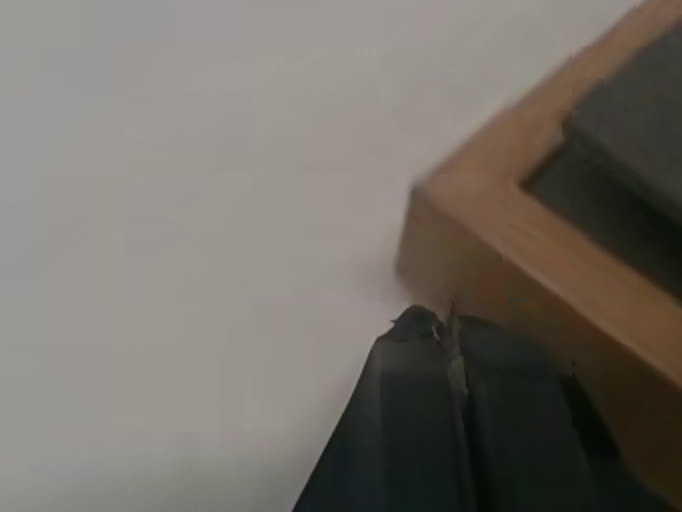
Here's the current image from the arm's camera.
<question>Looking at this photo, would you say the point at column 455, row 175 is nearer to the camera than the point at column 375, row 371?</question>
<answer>no</answer>
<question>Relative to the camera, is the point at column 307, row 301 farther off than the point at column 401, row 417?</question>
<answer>yes</answer>
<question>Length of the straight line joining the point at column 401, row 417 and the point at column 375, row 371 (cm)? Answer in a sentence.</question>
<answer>Measured point to point, the point at column 401, row 417 and the point at column 375, row 371 are 1.0 cm apart.</answer>
